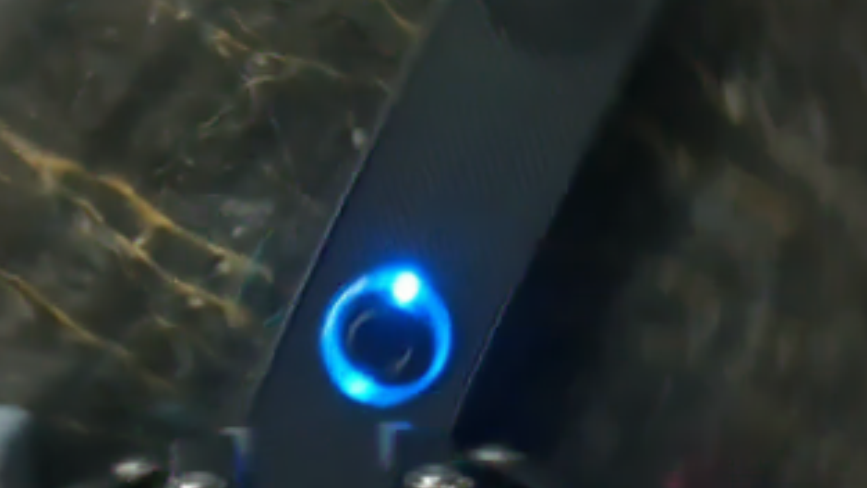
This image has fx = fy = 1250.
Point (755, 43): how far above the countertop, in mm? ~0 mm
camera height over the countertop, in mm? ~404 mm
